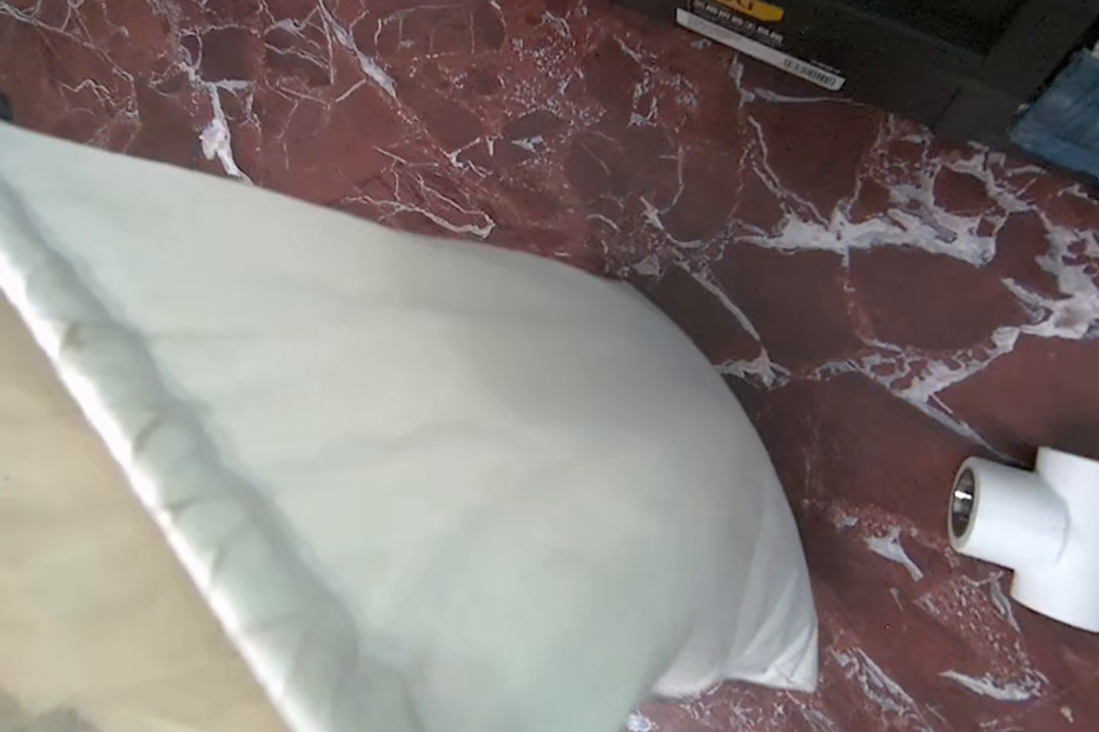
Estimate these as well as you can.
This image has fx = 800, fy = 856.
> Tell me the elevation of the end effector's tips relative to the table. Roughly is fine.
about 32 centimetres
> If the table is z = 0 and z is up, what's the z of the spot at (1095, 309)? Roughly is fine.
about 0 centimetres
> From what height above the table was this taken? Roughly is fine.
about 42 centimetres
